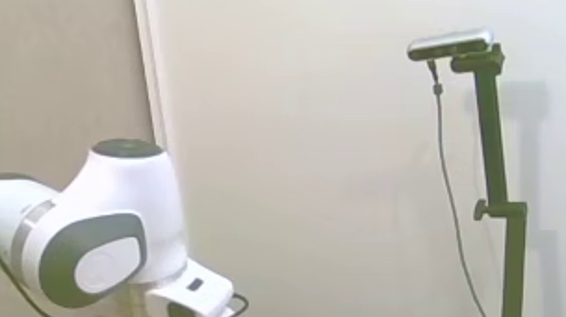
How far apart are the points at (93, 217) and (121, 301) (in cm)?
12.5
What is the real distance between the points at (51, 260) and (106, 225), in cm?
5.8
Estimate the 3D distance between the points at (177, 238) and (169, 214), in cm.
3.4
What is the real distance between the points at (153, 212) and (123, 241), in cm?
5.0
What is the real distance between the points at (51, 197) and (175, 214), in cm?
11.9
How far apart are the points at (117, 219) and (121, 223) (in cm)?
0.5
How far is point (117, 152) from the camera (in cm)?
67.1
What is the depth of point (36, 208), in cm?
66.1
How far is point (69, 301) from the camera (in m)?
0.649
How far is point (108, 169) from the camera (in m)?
0.663
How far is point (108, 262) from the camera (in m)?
0.652
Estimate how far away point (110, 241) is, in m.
0.646
